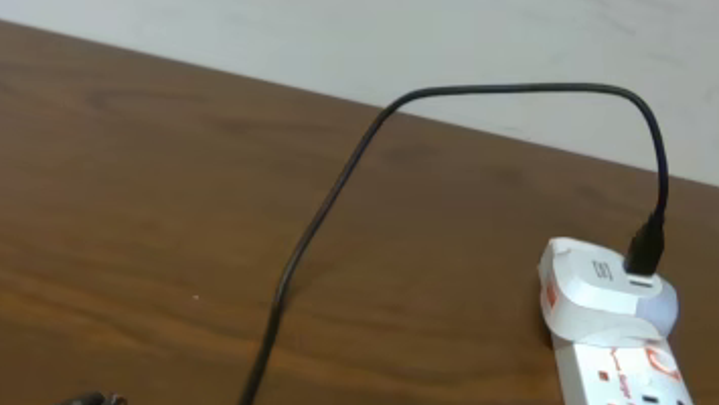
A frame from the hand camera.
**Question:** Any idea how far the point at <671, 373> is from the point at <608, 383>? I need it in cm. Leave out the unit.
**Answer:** 3.7

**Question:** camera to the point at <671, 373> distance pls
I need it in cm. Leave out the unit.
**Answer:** 31.9

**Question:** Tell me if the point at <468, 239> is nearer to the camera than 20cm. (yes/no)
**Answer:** no

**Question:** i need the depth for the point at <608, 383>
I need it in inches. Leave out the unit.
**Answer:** 12.3

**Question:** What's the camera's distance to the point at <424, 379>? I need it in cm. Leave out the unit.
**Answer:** 32.5

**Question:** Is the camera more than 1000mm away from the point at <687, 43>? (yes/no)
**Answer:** no

